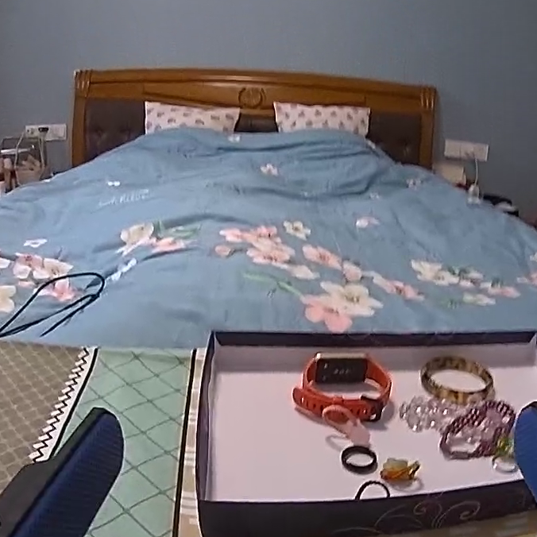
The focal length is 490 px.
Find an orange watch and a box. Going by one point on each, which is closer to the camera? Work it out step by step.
Orange watch: pixel (327, 370), depth ≈ 37.1 cm
Box: pixel (274, 478), depth ≈ 27.2 cm
Compare the depths: 27.2 < 37.1
Closer: box
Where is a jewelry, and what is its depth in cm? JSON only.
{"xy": [446, 363], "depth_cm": 41.1}
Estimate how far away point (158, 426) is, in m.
0.30
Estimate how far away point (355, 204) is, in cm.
147.0
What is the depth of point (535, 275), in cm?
100.3
